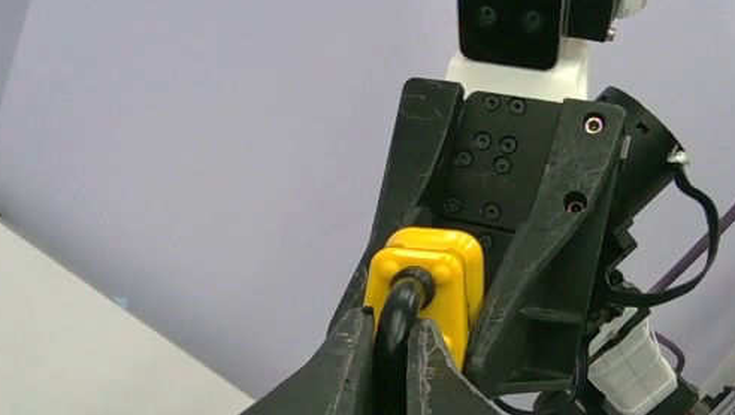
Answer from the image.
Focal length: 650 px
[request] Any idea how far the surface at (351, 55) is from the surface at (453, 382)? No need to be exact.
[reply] I'd say 72 centimeters.
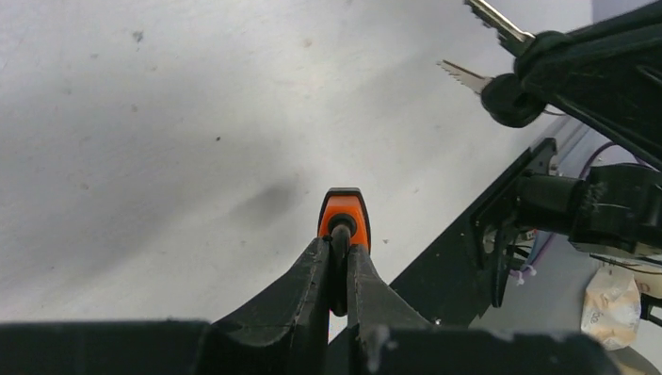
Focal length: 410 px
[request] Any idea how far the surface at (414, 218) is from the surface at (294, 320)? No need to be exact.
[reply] I'd say 27 centimeters.
